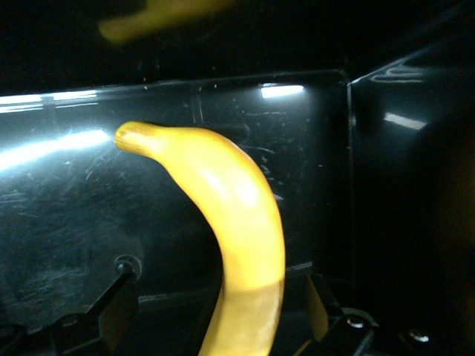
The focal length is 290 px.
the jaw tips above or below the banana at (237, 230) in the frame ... below
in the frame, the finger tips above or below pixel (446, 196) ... below
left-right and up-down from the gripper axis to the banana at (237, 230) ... right by 0.9 centimetres / up by 4.2 centimetres
